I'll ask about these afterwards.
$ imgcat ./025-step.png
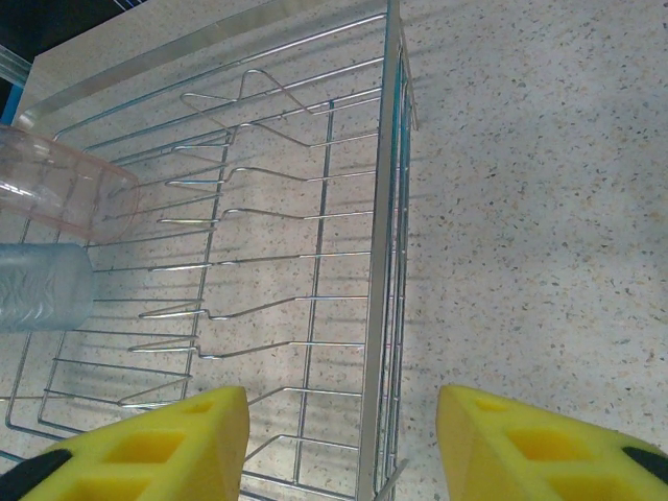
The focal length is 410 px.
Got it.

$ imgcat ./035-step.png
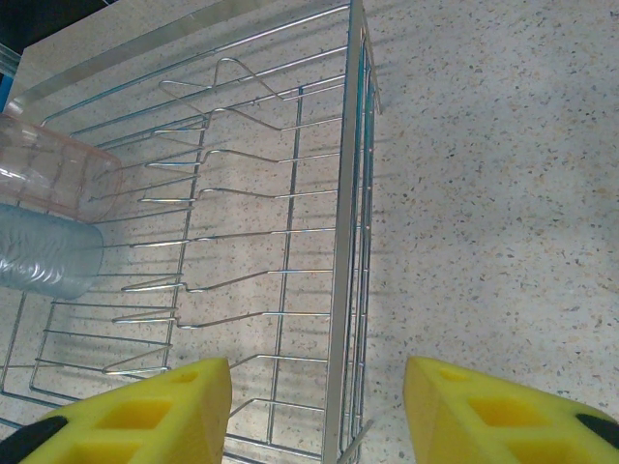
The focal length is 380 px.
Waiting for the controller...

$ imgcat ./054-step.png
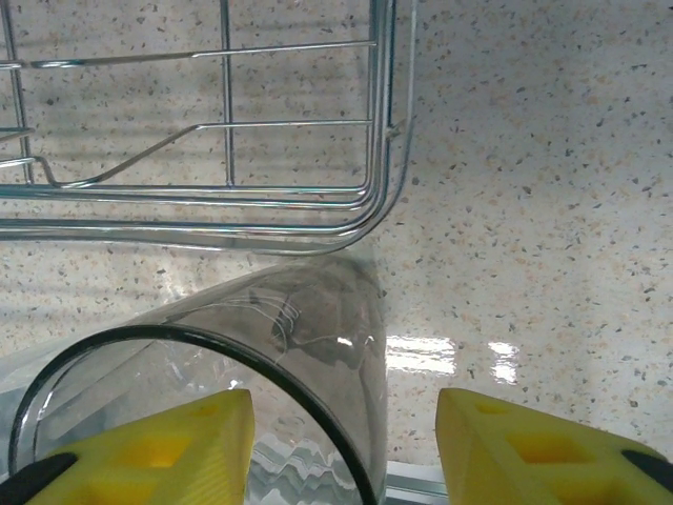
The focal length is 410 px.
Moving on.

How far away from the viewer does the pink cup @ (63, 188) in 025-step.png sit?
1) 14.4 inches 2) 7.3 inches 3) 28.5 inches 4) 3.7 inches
1

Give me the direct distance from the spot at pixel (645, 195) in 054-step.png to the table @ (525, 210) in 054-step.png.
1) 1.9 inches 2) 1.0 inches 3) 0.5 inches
1

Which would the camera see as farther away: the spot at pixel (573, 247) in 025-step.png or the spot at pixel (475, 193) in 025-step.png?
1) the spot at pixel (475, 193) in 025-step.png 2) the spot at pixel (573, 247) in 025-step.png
1

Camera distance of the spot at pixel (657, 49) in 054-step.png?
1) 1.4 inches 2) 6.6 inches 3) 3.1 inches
2

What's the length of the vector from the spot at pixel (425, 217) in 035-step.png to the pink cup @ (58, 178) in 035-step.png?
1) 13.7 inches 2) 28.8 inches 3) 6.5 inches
1

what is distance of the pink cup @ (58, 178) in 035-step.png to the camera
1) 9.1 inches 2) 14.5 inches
2

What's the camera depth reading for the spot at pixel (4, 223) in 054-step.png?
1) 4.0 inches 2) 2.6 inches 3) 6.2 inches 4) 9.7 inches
4

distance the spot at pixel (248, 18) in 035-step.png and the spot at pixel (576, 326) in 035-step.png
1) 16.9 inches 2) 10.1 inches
1

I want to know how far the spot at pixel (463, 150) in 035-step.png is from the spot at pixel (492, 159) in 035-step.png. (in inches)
0.8 inches

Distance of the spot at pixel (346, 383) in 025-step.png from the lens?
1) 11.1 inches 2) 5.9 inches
1

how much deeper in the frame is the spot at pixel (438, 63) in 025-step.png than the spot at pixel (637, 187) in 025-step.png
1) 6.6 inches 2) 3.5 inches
2

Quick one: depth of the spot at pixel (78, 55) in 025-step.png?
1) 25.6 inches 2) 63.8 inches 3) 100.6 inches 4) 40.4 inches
1

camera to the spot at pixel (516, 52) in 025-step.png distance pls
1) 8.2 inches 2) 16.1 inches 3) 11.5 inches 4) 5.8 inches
3

